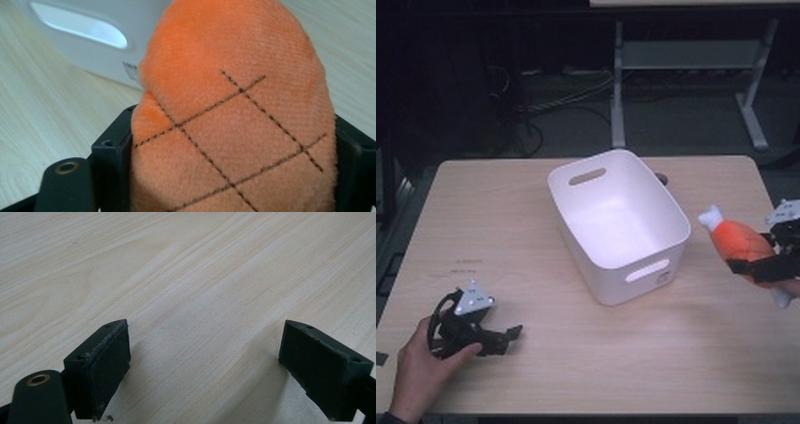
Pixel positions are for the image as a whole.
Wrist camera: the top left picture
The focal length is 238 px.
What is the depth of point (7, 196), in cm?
22.3
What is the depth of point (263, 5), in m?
0.071
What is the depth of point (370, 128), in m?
0.248
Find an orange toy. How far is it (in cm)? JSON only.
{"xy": [233, 105], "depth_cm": 6.6}
